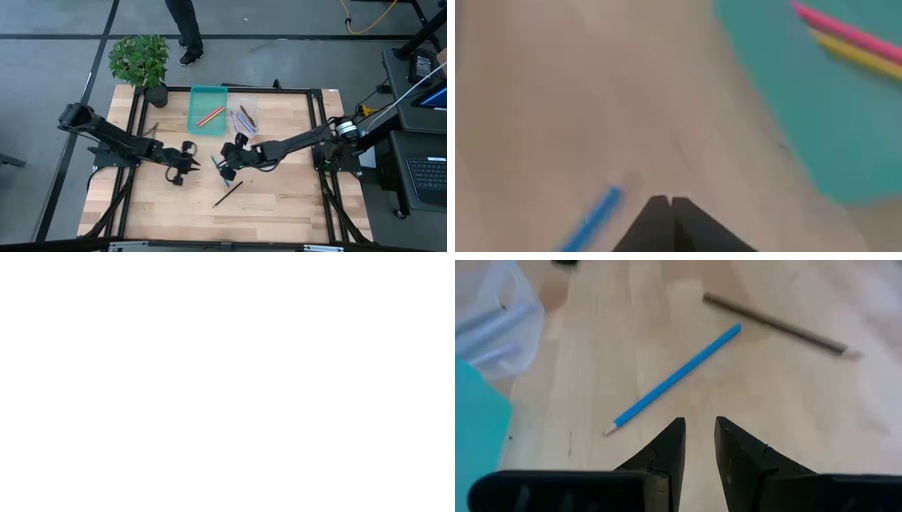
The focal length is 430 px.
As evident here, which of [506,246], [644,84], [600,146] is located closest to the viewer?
[506,246]

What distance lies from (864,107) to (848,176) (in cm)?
5.4

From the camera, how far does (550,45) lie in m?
0.268

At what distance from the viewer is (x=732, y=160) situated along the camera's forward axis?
0.851ft

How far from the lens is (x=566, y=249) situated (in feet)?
0.696

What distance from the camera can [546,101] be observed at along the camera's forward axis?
249 millimetres

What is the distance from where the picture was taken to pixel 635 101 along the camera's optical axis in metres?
0.263

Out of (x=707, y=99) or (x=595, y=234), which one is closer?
(x=595, y=234)

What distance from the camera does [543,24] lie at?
10.84 inches

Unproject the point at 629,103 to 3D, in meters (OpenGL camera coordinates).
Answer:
(-0.030, 0.013, -0.262)

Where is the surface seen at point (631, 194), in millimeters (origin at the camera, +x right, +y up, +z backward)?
(-26, -37, -235)

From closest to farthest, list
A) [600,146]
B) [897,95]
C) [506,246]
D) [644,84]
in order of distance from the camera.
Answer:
1. [506,246]
2. [600,146]
3. [644,84]
4. [897,95]

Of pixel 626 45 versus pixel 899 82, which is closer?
pixel 626 45

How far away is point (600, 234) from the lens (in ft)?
0.722

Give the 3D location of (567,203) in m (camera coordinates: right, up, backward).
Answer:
(-0.059, -0.041, -0.224)

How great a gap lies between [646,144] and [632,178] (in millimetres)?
23

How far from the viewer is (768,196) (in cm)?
25.3

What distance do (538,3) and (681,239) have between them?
0.798ft

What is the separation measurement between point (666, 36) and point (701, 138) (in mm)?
76

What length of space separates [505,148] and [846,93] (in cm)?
22.0

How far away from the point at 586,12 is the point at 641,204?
136 millimetres

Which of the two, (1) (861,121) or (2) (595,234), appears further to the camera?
(1) (861,121)

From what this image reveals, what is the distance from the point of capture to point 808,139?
27.7 centimetres
